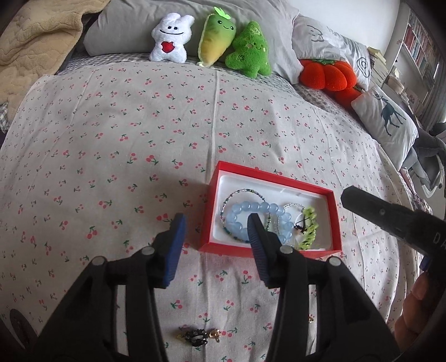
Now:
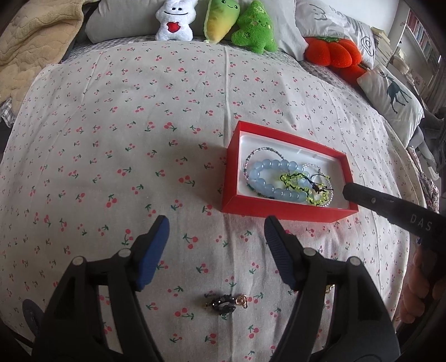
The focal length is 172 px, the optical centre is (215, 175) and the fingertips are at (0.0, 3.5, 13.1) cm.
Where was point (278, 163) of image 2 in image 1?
[258, 206]
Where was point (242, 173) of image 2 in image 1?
[219, 216]
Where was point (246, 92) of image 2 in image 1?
[234, 121]
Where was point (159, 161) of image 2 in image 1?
[139, 196]
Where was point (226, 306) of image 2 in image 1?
[199, 339]
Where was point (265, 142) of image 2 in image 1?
[246, 182]
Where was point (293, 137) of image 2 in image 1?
[276, 177]
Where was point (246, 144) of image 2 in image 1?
[226, 184]
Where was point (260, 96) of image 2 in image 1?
[248, 126]
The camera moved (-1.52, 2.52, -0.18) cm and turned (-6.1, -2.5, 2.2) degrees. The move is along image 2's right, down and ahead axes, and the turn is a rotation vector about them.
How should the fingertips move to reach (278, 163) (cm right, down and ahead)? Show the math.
In image 1: (258, 206)
Lens distortion: small
With the camera's turn undone = (258, 206) rotated by (6.1, 2.5, -2.2) degrees = (266, 186)
Parallax in y = 186 − 163 = 23 px
Pixels from centre = 186 − 175 = 11 px
Depth = (focal length × move down − pixels from centre × move ahead) / parallax = (172 × 2.52 − 11 × (-0.18)) / 23 = (433.44 − (-1.98)) / 23 = 435.42 / 23 = 18.9 cm
Right of the camera ≈ 7.2 cm
Down from the camera ≈ -1.4 cm
Offset = (right, down, depth) − fingertips = (7.2, -1.4, 18.9) − (0.0, 3.5, 13.1) = (7.2, -4.9, 5.8) cm
Between the fingers? no
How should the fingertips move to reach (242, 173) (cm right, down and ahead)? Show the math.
In image 1: (219, 216)
Lens distortion: small
With the camera's turn undone = (219, 216) rotated by (6.1, 2.5, -2.2) degrees = (228, 197)
Parallax in y = 197 − 173 = 24 px
Pixels from centre = 197 − 175 = 22 px
Depth = (focal length × move down − pixels from centre × move ahead) / parallax = (172 × 2.52 − 22 × (-0.18)) / 24 = (433.44 − (-3.96)) / 24 = 437.4 / 24 = 18.2 cm
Right of the camera = (x − centre x) × depth / focal length = (242 − 215) × 18.2 / 172 = 2.9 cm
Down from the camera = (y − centre y) × depth / focal length = (173 − 175) × 18.2 / 172 = -0.2 cm
Offset = (right, down, depth) − fingertips = (2.9, -0.2, 18.2) − (0.0, 3.5, 13.1) = (2.9, -3.7, 5.1) cm
Between the fingers? no
